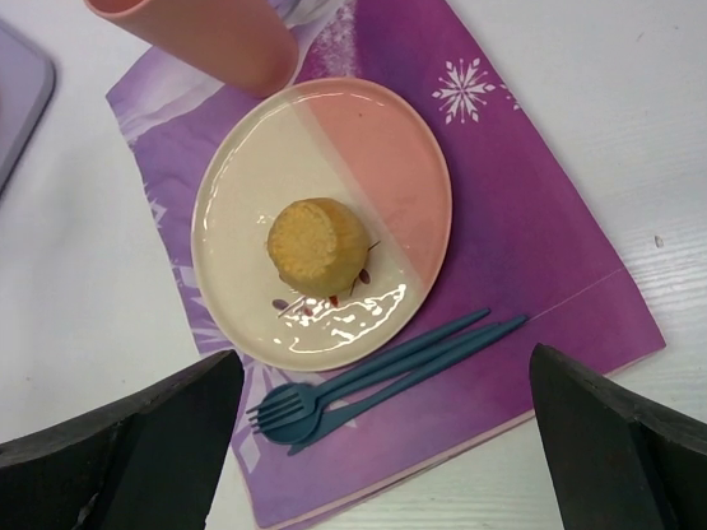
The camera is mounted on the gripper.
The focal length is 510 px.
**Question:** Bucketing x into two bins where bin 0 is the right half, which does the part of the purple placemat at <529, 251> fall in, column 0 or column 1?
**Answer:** column 0

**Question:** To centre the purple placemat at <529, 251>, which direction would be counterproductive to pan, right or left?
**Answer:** left

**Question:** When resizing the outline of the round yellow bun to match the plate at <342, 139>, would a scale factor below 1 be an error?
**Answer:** yes

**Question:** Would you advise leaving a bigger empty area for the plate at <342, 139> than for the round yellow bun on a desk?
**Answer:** yes

